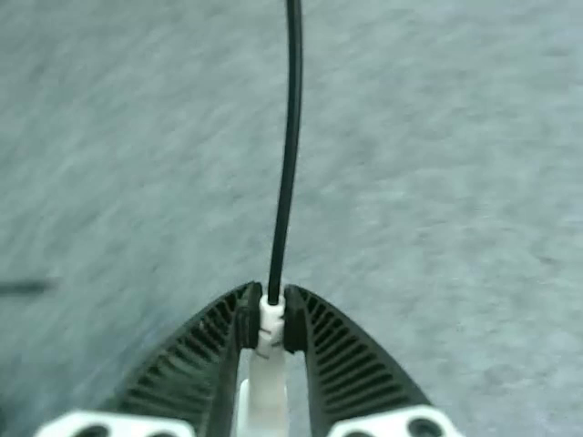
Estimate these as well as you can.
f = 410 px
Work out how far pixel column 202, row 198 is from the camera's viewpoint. 0.211 meters.
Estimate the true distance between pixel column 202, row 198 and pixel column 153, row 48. 0.100 meters.
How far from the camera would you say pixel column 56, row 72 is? 0.235 meters.
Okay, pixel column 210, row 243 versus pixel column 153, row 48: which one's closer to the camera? Pixel column 210, row 243.
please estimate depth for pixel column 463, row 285 0.201 meters.
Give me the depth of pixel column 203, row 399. 0.082 meters.
